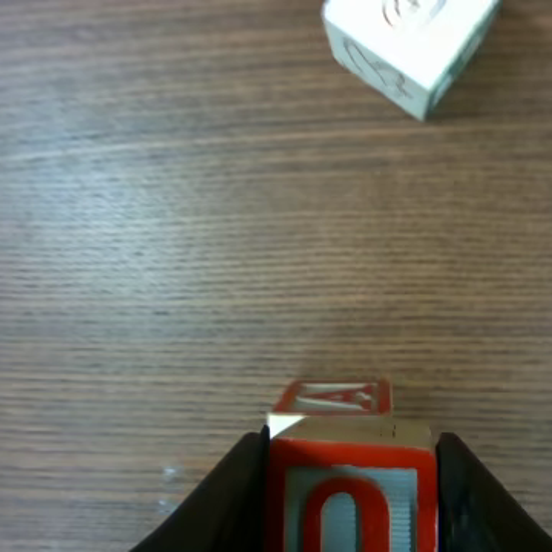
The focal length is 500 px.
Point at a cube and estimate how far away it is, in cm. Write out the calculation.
Position in the image: (350, 465)
Endpoints: (267, 484), (436, 484)
Apparent size = 436 − 267 = 169 px
True size ≈ 2.8 cm
Depth = focal length × true size ÷ apparent size = 500 × 2.8 ÷ 169 = 8.3 cm
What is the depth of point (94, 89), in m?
0.149
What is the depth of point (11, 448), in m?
0.158
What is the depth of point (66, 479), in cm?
15.7
